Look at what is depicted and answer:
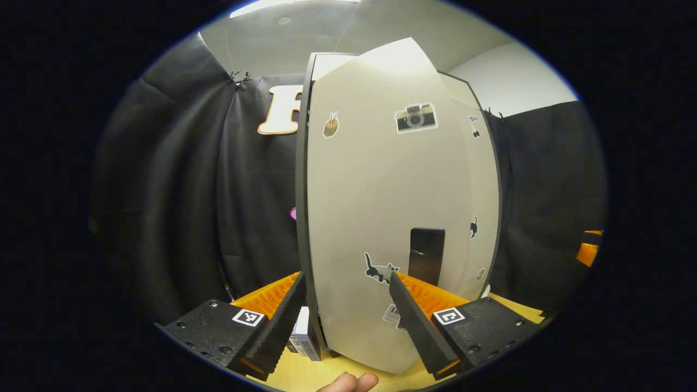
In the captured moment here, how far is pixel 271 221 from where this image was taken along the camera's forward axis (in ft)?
1.970

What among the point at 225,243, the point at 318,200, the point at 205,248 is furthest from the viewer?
the point at 225,243

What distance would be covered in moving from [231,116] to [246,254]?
2.240 ft

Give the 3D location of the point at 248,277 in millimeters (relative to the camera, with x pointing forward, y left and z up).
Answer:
(560, 409, -369)

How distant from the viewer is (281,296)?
9.9 centimetres

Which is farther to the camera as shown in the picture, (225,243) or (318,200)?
(225,243)

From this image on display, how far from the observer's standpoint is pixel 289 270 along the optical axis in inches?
23.69

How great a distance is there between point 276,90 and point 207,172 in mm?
509

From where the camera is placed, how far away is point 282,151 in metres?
0.608

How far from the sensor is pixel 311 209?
0.278 m

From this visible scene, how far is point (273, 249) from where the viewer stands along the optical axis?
597 millimetres

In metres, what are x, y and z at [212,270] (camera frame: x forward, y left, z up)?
(0.434, 0.488, -0.293)

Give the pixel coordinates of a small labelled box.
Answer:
(305, 337)

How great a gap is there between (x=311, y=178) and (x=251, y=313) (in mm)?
240

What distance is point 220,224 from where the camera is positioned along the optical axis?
21.04 inches

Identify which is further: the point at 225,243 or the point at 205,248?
the point at 225,243

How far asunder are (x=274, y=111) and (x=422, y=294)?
79.3 cm

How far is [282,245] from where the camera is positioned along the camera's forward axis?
60.3cm
